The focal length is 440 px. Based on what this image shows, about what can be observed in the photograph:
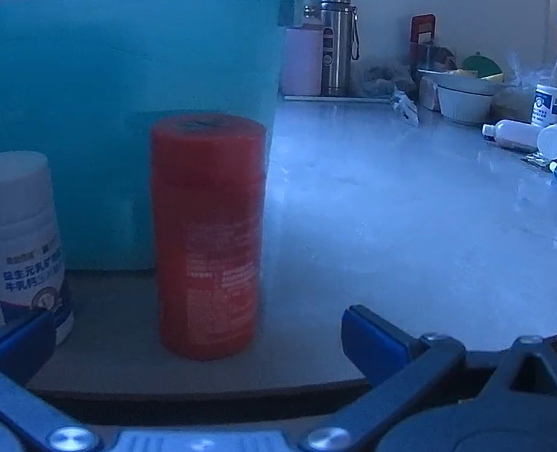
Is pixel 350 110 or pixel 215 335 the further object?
pixel 350 110

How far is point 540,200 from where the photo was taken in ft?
1.415

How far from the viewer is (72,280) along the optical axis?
0.800ft

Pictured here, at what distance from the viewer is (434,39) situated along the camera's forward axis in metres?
0.962

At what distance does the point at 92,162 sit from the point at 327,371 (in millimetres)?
157

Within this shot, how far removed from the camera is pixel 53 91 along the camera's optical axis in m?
0.186

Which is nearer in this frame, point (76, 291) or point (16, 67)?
point (16, 67)

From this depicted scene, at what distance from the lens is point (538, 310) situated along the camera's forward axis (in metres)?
0.248

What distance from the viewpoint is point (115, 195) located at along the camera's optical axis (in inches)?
8.80

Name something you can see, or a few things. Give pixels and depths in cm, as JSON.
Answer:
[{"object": "steel flask", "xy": [336, 42], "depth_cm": 86.8}, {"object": "blue label", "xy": [13, 239], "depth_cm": 15.6}, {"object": "white bowl", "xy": [463, 99], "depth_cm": 73.3}, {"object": "round table", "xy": [412, 222], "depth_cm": 35.8}, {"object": "pink cup", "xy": [301, 60], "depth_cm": 83.1}, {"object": "teal plastic tub", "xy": [64, 116], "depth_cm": 19.4}]

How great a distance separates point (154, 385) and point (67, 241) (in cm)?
10.6

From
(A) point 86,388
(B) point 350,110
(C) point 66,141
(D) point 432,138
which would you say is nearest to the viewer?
(A) point 86,388

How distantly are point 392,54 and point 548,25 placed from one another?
1.833ft

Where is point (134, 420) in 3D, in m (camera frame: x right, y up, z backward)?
(-0.060, -0.087, -0.171)

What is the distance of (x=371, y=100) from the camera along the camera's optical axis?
2.845 feet

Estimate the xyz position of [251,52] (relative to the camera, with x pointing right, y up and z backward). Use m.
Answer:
(-0.011, 0.083, -0.200)

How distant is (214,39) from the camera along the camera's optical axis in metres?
0.191

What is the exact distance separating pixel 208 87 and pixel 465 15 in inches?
40.27
